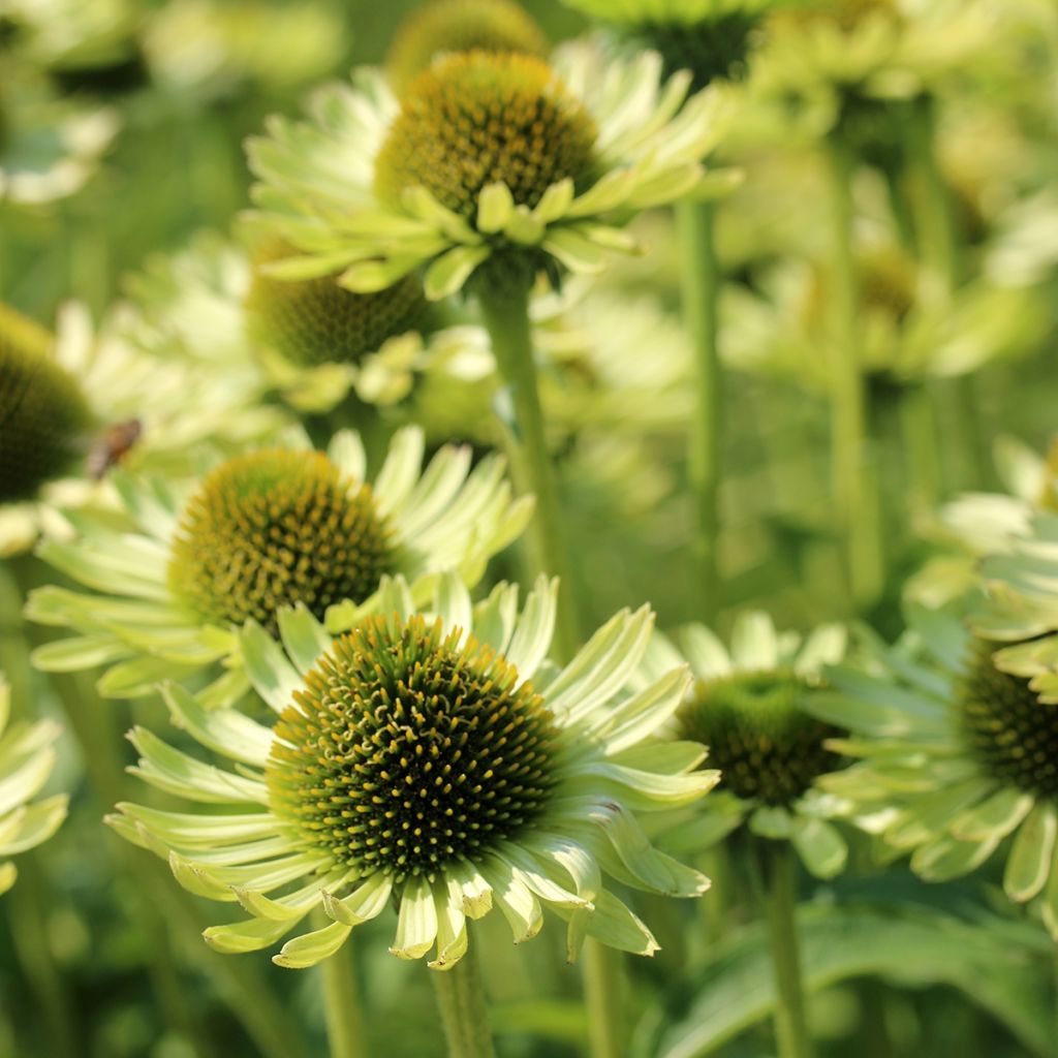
Between the green coneflower located at (428, 782) and the green stem located at (849, 396), the one that comes first in depth is the green coneflower.
The width across the green stem located at (849, 396) works out to 0.7 centimetres.
For the pale green petal located at (415, 921), the width is 0.5 centimetres.
Side to side, the width of the cone disc floret located at (411, 750) is about 3.8 centimetres.
Measured from the camera, the cone disc floret located at (411, 750) is 30.3 centimetres away.
The overall length of the green coneflower located at (428, 782) works out to 7.7 centimetres.
